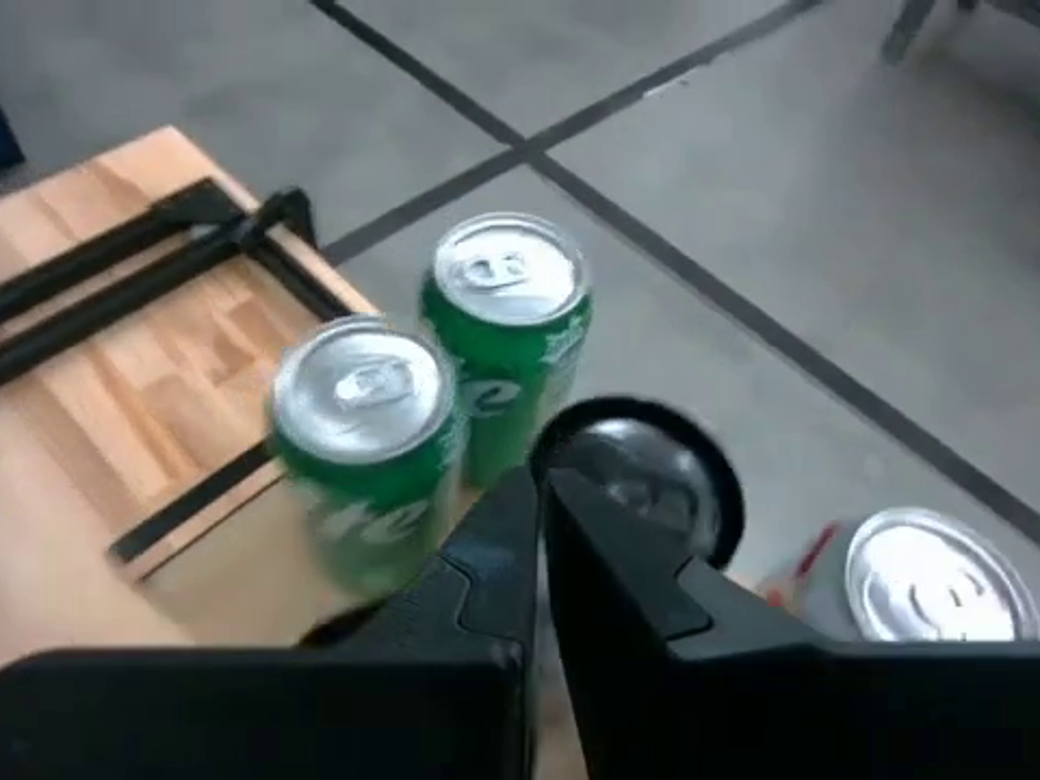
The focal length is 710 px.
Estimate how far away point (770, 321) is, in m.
1.707
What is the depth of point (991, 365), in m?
1.677
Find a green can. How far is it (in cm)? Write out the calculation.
Pixel: (367, 419)
Endpoints: (297, 483), (462, 417)
Size in the image = √((462 − 297)² + (483 − 417)²) = 178 px
Physical size ≈ 5.4 cm
Depth = focal length × physical size ÷ size in the image = 710 × 5.4 ÷ 178 = 21.5 cm
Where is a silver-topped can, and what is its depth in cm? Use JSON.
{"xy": [895, 577], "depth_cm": 19.7}
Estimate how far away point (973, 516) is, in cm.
145.1
